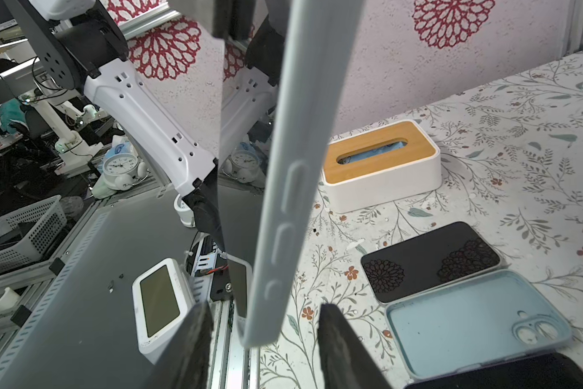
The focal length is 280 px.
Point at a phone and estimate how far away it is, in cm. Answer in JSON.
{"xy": [446, 253], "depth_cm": 35.5}
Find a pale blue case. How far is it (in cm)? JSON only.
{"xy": [458, 325], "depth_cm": 29.7}
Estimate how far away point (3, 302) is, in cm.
62.0
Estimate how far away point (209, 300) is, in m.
0.440
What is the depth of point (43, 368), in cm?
45.6
